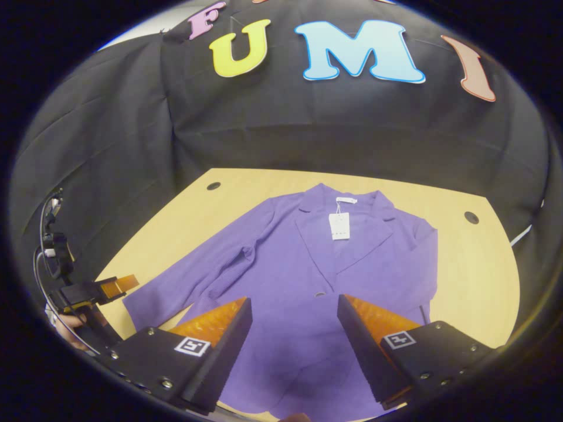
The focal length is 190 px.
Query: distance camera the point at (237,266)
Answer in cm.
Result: 33.1 centimeters.
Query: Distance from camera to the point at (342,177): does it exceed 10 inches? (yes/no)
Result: Yes.
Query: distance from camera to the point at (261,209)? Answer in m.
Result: 0.467 meters.
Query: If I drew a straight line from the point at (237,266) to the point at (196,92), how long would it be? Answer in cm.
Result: 83.7 centimeters.
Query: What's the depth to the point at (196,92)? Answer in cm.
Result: 62.5 centimeters.
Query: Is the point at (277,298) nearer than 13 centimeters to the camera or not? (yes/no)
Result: No.
